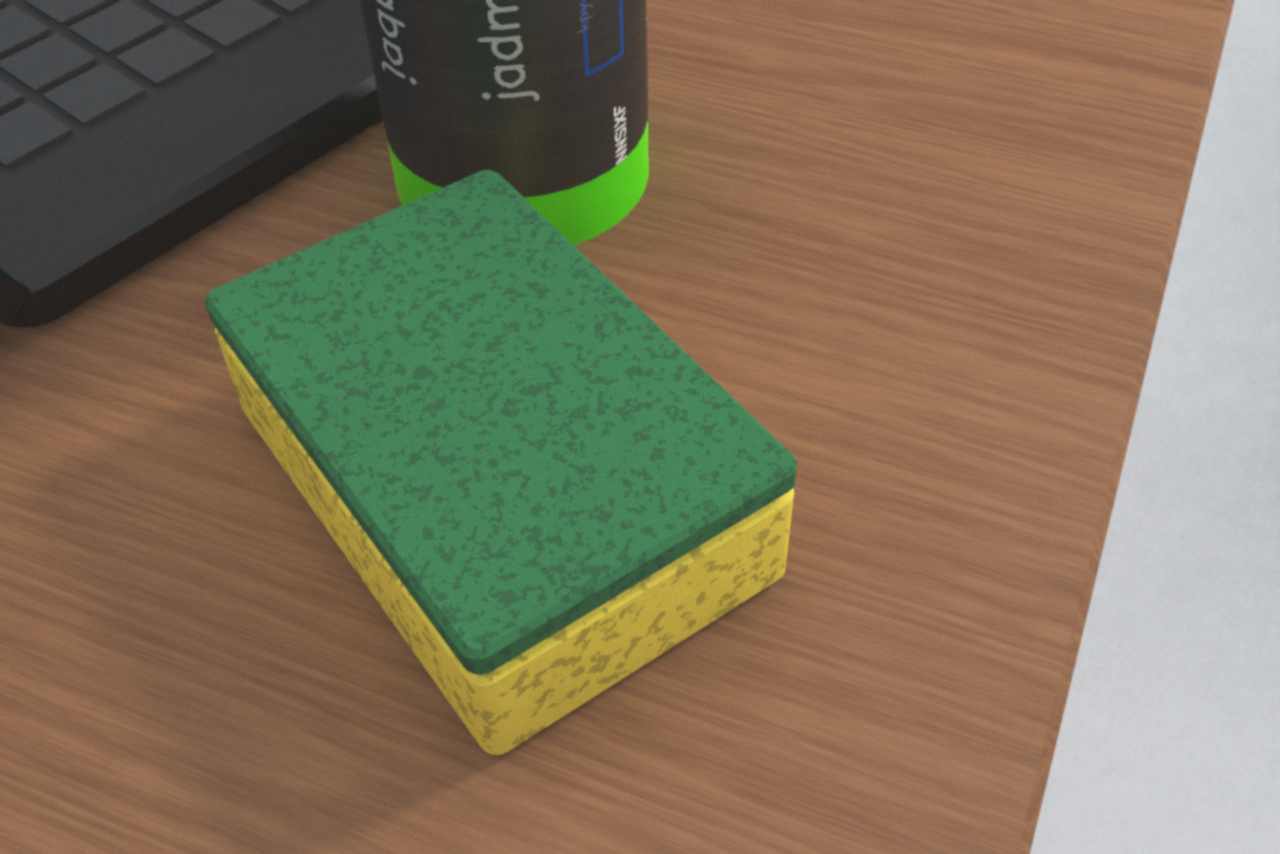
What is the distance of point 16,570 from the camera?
8.99 inches

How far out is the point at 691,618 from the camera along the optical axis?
212 millimetres

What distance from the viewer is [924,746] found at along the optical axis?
0.204 metres

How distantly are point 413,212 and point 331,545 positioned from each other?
0.201 feet

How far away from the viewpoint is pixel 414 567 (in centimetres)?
19.0

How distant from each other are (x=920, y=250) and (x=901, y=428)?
50mm

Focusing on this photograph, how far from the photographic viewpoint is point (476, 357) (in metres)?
0.217

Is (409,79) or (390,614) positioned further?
(409,79)

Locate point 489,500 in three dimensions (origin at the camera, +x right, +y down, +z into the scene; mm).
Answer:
(-22, 11, 198)

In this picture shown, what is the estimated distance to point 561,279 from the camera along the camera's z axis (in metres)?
0.229

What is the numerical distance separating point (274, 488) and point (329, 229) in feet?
0.231

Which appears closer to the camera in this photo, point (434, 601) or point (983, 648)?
point (434, 601)

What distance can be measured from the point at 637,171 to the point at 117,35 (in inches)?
5.11

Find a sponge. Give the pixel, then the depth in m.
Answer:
[505,450], 0.204 m

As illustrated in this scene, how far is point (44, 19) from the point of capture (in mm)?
319

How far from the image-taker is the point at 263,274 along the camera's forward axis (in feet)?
0.759

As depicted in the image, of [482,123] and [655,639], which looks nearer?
[655,639]

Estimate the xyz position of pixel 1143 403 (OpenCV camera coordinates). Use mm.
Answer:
(434, -20, 1155)
